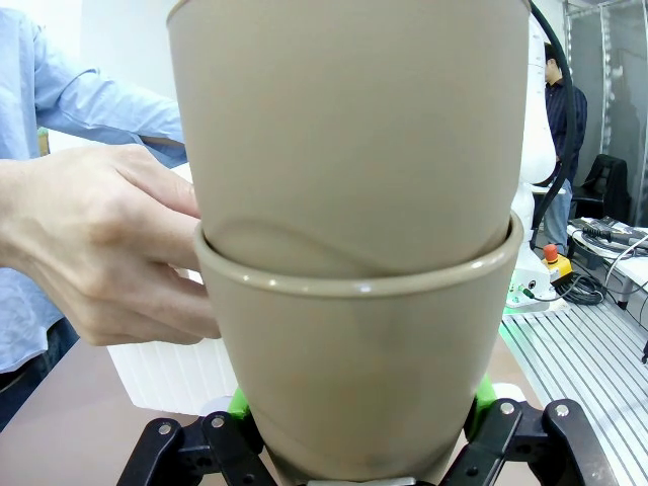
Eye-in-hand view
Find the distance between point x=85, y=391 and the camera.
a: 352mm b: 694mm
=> a
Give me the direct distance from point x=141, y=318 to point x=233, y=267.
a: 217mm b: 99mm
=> b
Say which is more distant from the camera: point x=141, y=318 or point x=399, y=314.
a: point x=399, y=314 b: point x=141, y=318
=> b
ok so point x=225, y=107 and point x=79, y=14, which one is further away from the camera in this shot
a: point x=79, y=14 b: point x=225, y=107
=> a
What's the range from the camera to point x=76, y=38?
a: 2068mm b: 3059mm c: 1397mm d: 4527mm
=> c
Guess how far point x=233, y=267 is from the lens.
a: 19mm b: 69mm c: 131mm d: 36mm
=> b
